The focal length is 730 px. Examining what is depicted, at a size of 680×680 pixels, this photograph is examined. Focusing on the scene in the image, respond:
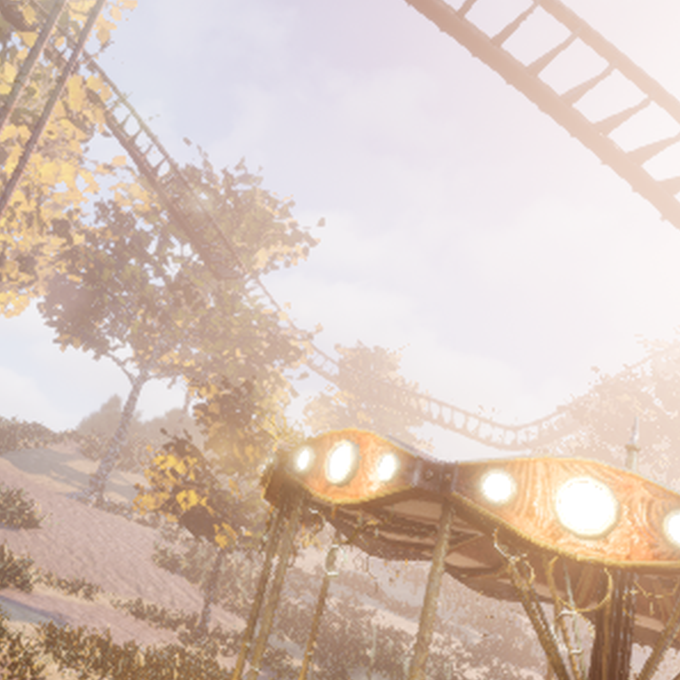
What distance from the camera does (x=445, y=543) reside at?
19.2ft

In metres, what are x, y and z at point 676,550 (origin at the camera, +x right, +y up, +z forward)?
(2.03, -1.27, 5.12)

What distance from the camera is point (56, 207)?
40622 mm

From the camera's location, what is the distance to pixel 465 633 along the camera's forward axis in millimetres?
38239

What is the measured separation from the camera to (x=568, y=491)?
213 inches

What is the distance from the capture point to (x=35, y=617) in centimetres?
1666

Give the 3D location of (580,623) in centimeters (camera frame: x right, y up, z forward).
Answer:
(1312, -1579, 4646)

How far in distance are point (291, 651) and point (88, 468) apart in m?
24.9

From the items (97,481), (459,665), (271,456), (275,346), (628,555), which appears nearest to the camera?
(628,555)

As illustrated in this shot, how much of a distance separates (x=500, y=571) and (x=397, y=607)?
28844 millimetres

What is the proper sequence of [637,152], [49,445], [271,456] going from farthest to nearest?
1. [49,445]
2. [637,152]
3. [271,456]

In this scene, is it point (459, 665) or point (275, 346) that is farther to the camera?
point (275, 346)

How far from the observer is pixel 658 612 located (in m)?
10.3

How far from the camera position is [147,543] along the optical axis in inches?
1278

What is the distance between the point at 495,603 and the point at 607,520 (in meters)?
42.0

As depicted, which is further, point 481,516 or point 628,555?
point 481,516

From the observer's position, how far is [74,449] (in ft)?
159

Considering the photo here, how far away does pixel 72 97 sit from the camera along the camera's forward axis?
1277 inches

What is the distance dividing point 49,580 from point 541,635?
1820 centimetres

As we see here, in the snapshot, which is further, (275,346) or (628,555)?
(275,346)

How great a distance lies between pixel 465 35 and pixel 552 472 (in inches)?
432

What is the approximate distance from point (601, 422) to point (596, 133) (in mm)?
25757

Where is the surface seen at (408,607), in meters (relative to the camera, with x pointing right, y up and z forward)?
(3.00, -13.03, 39.06)
